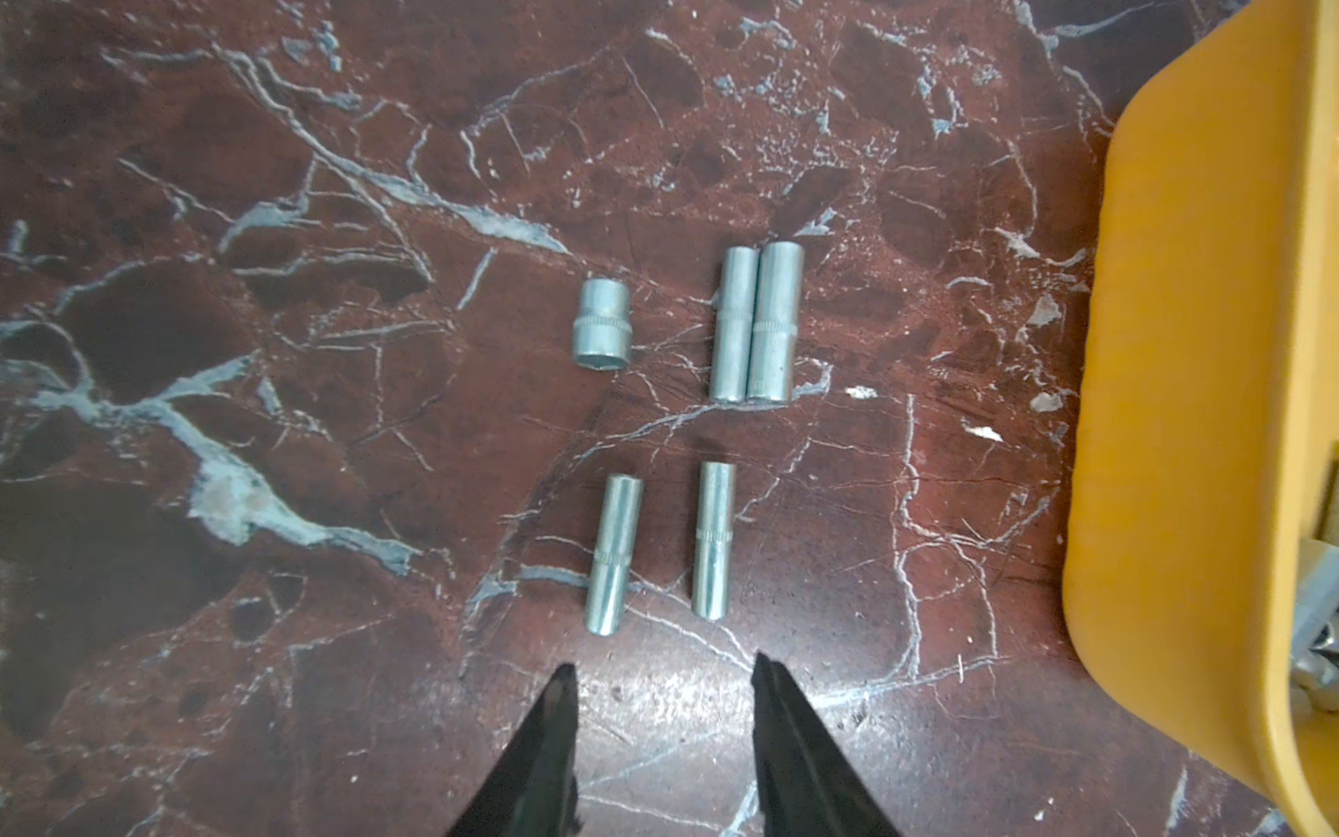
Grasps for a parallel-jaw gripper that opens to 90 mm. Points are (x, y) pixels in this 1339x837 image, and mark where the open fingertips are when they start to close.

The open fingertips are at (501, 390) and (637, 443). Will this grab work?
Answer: No

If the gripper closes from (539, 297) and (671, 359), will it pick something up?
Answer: Yes

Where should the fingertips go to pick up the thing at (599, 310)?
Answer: [[540, 329], [661, 331]]

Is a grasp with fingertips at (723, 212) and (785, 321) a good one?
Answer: No

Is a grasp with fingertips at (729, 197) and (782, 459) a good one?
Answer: Yes

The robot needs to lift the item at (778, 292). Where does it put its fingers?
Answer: [[681, 319], [818, 334]]

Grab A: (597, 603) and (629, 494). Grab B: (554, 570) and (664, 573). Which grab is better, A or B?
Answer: B

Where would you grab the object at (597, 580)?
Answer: [[560, 540], [665, 557]]

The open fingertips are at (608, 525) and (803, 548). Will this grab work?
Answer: No

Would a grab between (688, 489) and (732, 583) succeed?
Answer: No

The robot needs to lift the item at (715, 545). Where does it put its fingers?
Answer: [[661, 534], [758, 538]]

